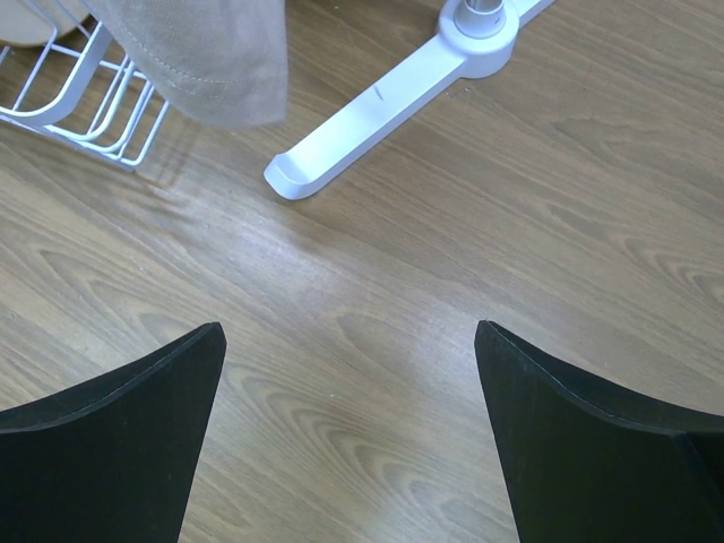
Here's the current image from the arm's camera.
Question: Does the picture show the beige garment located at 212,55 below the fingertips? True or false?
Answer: False

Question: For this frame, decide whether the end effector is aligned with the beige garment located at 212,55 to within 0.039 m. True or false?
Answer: False

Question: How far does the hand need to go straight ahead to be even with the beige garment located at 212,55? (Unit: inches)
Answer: 3.2 in

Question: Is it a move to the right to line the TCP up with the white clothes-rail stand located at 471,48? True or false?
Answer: True

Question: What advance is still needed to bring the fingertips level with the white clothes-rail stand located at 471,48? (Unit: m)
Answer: 0.235 m

